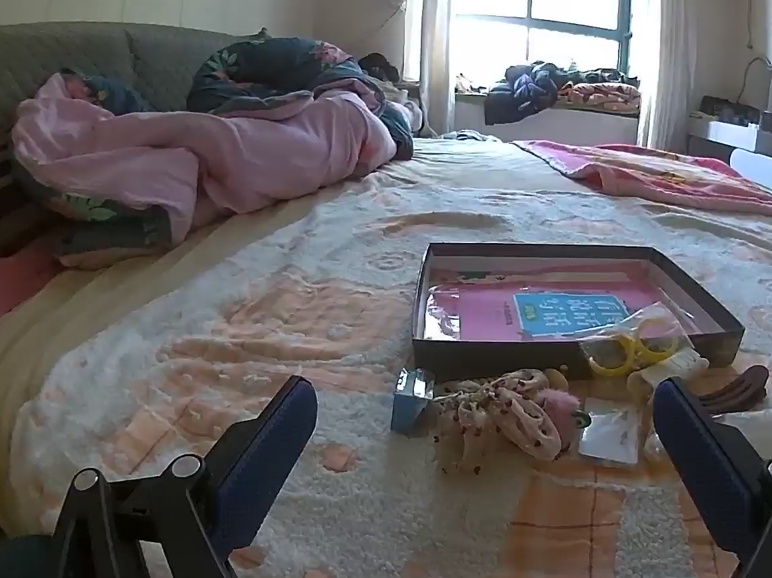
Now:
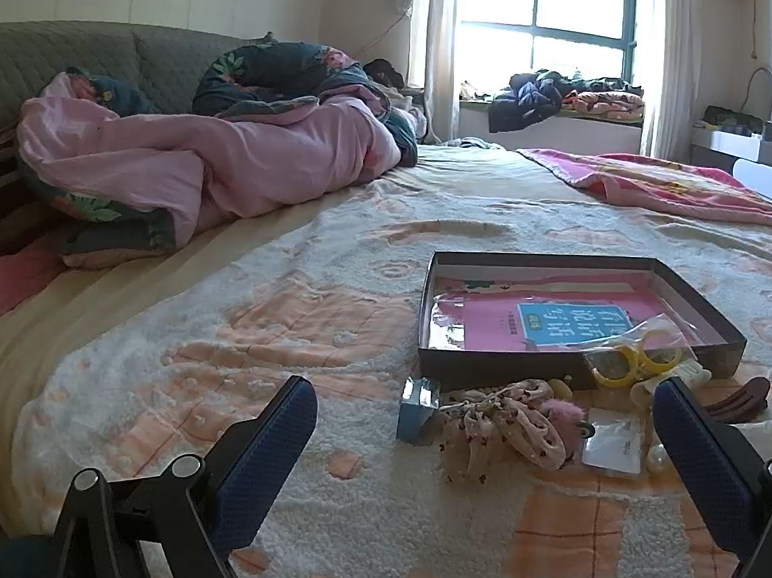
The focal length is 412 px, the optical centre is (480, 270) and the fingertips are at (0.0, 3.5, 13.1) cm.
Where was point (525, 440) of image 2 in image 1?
[520, 430]
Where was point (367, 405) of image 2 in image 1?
[361, 398]
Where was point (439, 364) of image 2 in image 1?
[433, 355]
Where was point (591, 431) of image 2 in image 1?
[586, 421]
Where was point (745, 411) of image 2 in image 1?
[743, 400]
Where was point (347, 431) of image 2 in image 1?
[341, 424]
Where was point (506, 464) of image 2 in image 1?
[500, 454]
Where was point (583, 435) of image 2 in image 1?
[579, 425]
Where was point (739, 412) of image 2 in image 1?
[737, 401]
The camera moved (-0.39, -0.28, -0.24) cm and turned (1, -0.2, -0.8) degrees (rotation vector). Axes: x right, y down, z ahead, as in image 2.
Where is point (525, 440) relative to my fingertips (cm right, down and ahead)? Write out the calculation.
Same point in image 1: (520, 430)
Lens distortion: small
Corrected for the turn = (520, 430) rotated by (-1, 0.2, 0.8) degrees = (519, 439)
Parallax in x = 519 - 525 = -6 px, too small to triangulate
Estimated depth ≈ 21.2 cm
Right of the camera ≈ 2.5 cm
Down from the camera ≈ 9.3 cm
Offset = (right, down, depth) - fingertips = (2.5, 9.3, 21.2) - (0.0, 3.5, 13.1) = (2.5, 5.8, 8.1) cm
Between the fingers? no
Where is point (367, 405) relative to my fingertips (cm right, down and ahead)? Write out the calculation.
Same point in image 1: (361, 398)
Lens distortion: small
Corrected for the turn = (361, 398) rotated by (-1, 0.2, 0.8) degrees = (360, 404)
Parallax in x = 360 - 367 = -7 px, too small to triangulate
Estimated depth ≈ 28.7 cm
Right of the camera ≈ -8.4 cm
Down from the camera ≈ 10.1 cm
Offset = (right, down, depth) - fingertips = (-8.4, 10.1, 28.7) - (0.0, 3.5, 13.1) = (-8.4, 6.6, 15.6) cm
Between the fingers? no
